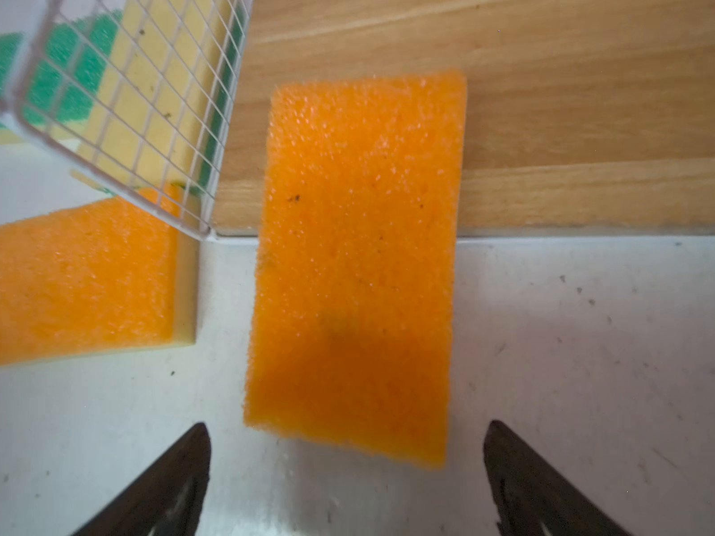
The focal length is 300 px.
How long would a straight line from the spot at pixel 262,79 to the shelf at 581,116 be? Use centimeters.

13.8 cm

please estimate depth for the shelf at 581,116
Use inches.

4.5 in

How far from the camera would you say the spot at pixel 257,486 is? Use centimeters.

11.6 cm

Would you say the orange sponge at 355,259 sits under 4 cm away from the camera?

No

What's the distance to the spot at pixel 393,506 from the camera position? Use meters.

0.107 m

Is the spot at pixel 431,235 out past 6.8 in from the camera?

No

